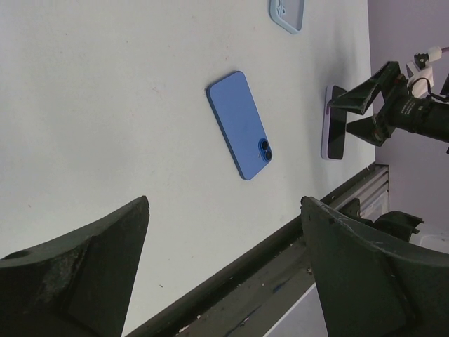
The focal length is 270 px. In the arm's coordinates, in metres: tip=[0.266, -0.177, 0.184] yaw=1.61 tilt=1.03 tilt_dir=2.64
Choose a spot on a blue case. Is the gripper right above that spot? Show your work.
Blue case: at (229, 96)
Going straight down, the gripper lands at: (114, 180)
Error right in the picture ≈ 0.152 m
Error up in the picture ≈ 0.104 m
Picture right, in the arm's axes = (cos(yaw), sin(yaw)) = (cos(1.61), sin(1.61)) = (-0.039, 0.999)
Picture up, in the arm's axes = (-sin(yaw), cos(yaw)) = (-0.999, -0.039)
Move = error right × picture right + error up × picture up = 0.152 × (-0.039, 0.999) + 0.104 × (-0.999, -0.039) = (-0.110, 0.148) m
New position = tip + move = (0.266, -0.177) + (-0.110, 0.148) = (0.156, -0.029) m
Length of the move = √((-0.110)² + 0.148²) = 0.184 m
Lined up (within 0.02 m)? 0.184 ≥ 0.02, so no
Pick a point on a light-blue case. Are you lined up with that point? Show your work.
Light-blue case: at (285, 12)
Going straight down, the gripper lands at: (114, 180)
Error right in the picture ≈ 0.271 m
Error up in the picture ≈ 0.254 m
Picture right, in the arm's axes = (cos(yaw), sin(yaw)) = (cos(1.61), sin(1.61)) = (-0.039, 0.999)
Picture up, in the arm's axes = (-sin(yaw), cos(yaw)) = (-0.999, -0.039)
Move = error right × picture right + error up × picture up = 0.271 × (-0.039, 0.999) + 0.254 × (-0.999, -0.039) = (-0.264, 0.261) m
New position = tip + move = (0.266, -0.177) + (-0.264, 0.261) = (0.002, 0.084) m
Length of the move = √((-0.264)² + 0.261²) = 0.371 m
Lined up (within 0.02 m)? 0.371 ≥ 0.02, so no
